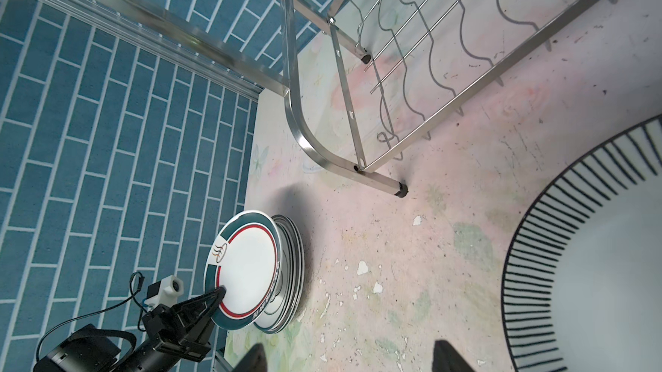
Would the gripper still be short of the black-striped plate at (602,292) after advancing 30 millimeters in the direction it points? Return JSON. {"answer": true}
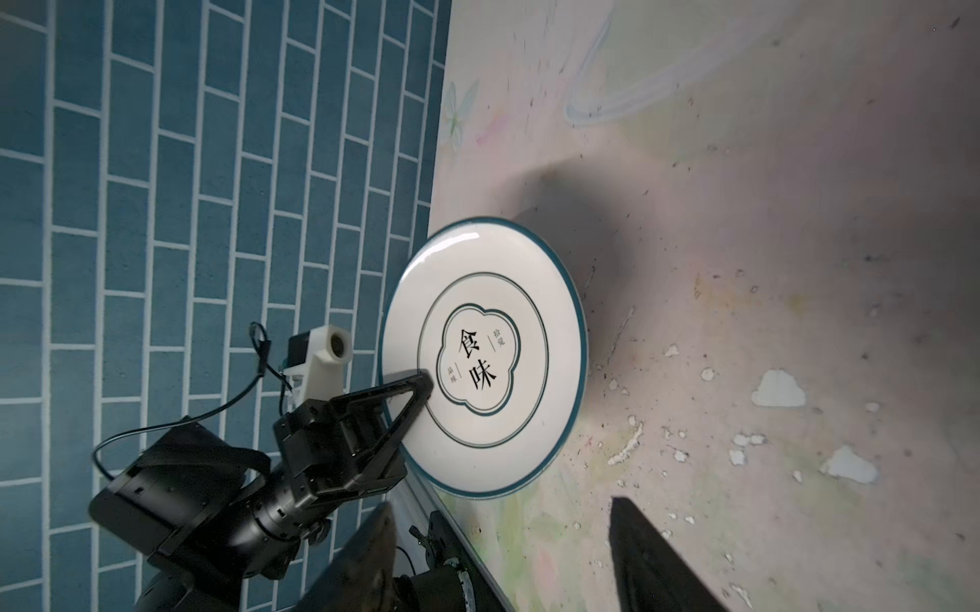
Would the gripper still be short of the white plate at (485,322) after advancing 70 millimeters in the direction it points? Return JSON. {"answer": true}
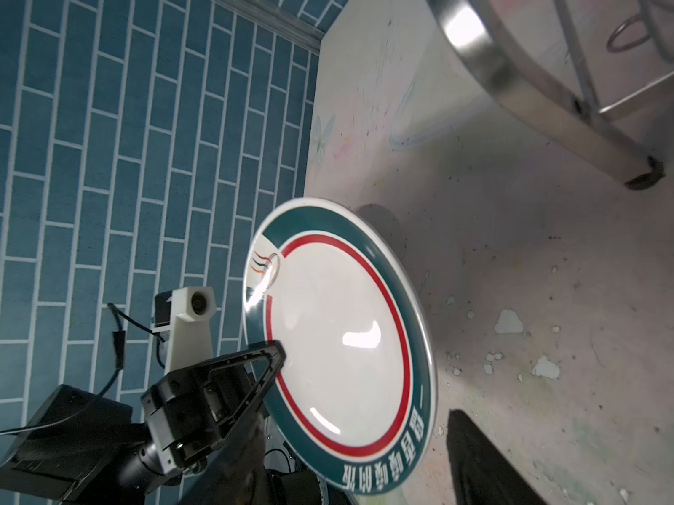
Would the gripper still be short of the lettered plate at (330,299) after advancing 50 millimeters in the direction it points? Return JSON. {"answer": true}
